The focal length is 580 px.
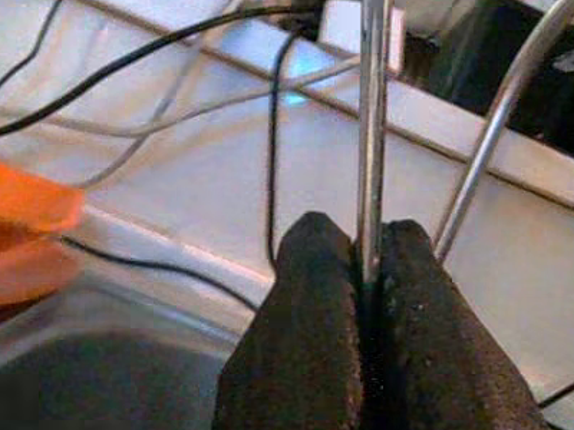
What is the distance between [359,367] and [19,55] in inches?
19.88

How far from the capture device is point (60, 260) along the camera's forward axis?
1.210 ft

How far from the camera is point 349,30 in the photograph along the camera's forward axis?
1.455ft

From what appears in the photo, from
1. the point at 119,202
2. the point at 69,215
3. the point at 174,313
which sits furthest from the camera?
the point at 119,202

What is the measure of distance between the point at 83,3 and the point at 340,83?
22.4 centimetres

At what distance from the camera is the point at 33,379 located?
32.6cm

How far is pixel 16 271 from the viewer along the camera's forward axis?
1.109ft

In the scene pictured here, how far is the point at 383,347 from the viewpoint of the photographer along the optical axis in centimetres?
7.2

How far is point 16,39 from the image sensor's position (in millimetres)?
486

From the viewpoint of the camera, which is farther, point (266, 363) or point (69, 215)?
point (69, 215)

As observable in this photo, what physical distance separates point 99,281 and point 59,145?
0.435 ft

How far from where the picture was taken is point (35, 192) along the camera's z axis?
40.3 cm

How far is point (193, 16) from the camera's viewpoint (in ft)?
1.549

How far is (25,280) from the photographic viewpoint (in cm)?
33.7

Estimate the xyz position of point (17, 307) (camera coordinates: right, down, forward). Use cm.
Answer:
(-15.8, 5.4, 34.6)

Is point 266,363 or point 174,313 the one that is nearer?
point 266,363

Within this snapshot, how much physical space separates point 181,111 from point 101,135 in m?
0.092

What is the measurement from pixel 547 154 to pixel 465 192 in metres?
0.090

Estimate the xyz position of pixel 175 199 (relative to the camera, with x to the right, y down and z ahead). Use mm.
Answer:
(-96, -14, 502)

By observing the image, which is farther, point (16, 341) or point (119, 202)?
point (119, 202)

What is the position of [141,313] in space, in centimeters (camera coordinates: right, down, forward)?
(-10.5, 7.0, 42.1)

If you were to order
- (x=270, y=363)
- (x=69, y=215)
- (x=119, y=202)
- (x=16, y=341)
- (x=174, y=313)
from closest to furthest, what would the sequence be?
(x=270, y=363)
(x=16, y=341)
(x=69, y=215)
(x=174, y=313)
(x=119, y=202)
